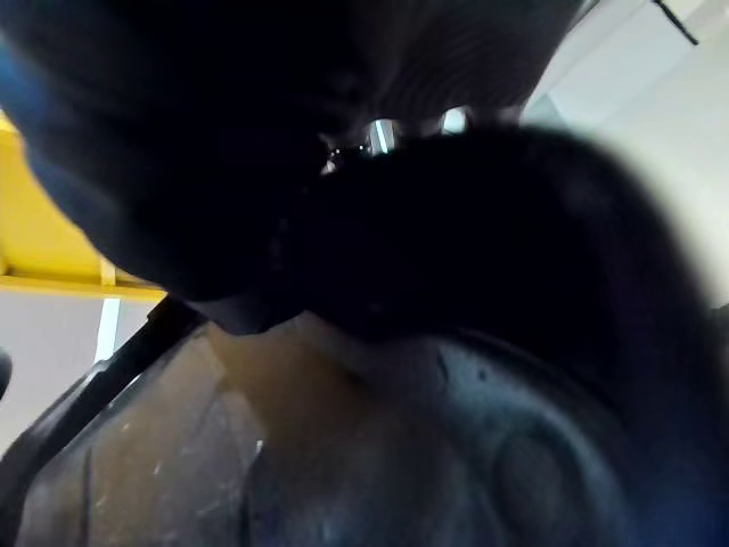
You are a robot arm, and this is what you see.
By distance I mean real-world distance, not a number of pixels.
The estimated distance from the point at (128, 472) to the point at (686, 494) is 15.7 centimetres.
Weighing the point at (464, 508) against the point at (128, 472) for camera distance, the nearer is the point at (464, 508).
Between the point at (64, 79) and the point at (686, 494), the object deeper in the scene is the point at (686, 494).
